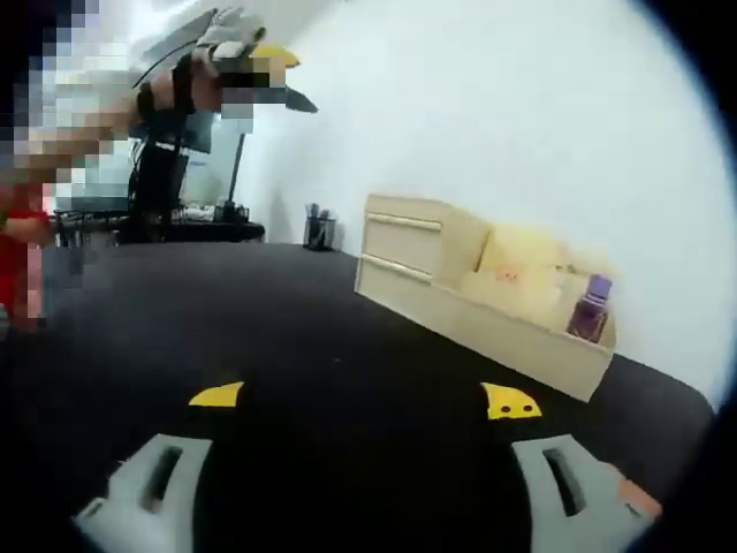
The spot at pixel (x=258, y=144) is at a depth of 153.8 cm.
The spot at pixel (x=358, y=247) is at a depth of 70.6 cm.
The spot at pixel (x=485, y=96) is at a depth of 36.2 cm.
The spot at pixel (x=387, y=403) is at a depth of 14.4 cm.
